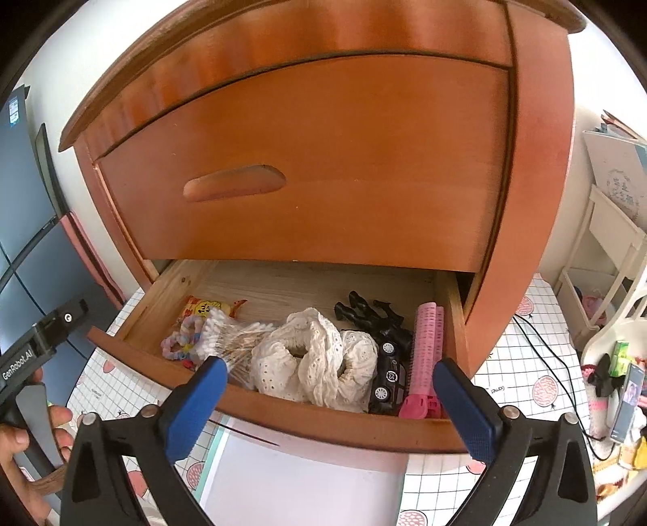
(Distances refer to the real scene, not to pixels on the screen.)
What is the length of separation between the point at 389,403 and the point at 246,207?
19.4 centimetres

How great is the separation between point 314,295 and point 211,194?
16.9 cm

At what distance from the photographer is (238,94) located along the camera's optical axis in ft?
0.41

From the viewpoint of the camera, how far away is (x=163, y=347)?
0.28 metres

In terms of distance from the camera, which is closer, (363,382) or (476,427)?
(476,427)

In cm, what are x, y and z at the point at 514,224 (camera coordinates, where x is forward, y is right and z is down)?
(12.3, 12.2, -3.2)

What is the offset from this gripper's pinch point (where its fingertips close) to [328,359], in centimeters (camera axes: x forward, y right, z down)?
(5.3, 0.3, 2.7)

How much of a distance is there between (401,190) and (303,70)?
96mm

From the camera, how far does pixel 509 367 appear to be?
1.173 feet

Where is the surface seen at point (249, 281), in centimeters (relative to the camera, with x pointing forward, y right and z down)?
(33.7, -10.2, 0.8)

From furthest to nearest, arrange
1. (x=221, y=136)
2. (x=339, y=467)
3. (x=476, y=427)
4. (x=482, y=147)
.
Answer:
(x=339, y=467)
(x=221, y=136)
(x=482, y=147)
(x=476, y=427)

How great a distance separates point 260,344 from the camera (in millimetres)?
219

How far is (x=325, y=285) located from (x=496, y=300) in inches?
7.90

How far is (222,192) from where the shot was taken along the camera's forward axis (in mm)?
186

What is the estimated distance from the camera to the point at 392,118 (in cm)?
11.5

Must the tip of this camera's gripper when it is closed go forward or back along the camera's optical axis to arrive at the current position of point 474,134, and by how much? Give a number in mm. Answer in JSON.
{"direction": "back", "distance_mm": 25}

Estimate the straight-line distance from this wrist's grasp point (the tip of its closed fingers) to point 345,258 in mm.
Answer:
83

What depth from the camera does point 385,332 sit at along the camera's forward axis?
0.22m

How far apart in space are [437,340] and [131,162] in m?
0.34

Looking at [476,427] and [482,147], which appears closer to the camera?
[476,427]

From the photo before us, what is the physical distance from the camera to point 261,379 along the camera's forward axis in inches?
7.33

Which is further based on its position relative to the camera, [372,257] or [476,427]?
[372,257]

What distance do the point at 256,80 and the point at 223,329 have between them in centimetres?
22.3

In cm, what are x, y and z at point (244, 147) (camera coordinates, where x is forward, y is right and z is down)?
(15.4, -5.6, -9.0)

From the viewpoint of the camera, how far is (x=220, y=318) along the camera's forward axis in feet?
0.80

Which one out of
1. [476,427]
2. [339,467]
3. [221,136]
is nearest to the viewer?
[476,427]

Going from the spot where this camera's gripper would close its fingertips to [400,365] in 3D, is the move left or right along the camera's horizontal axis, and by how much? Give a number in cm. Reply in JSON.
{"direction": "right", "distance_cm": 6.6}
